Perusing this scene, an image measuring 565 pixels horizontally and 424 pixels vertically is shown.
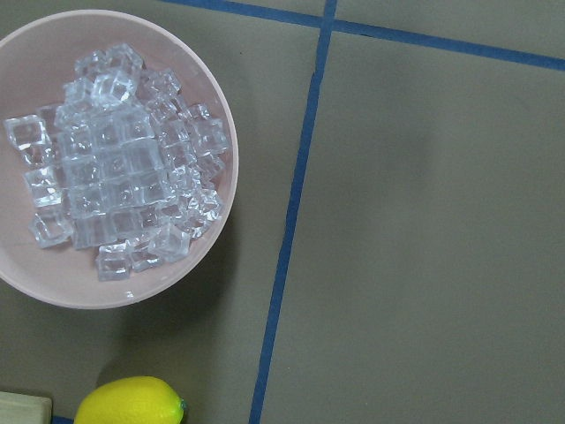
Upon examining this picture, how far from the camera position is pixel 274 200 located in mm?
368

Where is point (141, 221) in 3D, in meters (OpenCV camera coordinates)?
(-0.110, 0.008, 0.317)

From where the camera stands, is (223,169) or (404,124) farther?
(404,124)

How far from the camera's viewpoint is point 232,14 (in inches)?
14.38

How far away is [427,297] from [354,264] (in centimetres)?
7.2

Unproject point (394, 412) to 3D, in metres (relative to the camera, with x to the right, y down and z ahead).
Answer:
(0.100, 0.183, 0.371)

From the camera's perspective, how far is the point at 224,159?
12.36 inches

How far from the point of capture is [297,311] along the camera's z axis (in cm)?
37.1

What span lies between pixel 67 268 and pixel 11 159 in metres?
0.096

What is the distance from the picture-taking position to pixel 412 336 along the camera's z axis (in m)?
0.369

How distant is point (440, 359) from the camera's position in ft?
1.210

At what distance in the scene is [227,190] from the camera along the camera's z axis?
11.39 inches

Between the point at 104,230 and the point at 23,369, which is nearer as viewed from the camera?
the point at 104,230

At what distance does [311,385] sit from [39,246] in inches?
10.18

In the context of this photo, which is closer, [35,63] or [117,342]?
[35,63]

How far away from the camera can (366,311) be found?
1.211 ft

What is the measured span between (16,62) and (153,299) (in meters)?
0.217

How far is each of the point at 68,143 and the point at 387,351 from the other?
0.320 m

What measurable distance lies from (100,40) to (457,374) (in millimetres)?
405

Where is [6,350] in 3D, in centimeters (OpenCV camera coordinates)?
(-25.7, 13.0, 37.7)

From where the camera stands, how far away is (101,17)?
0.903ft
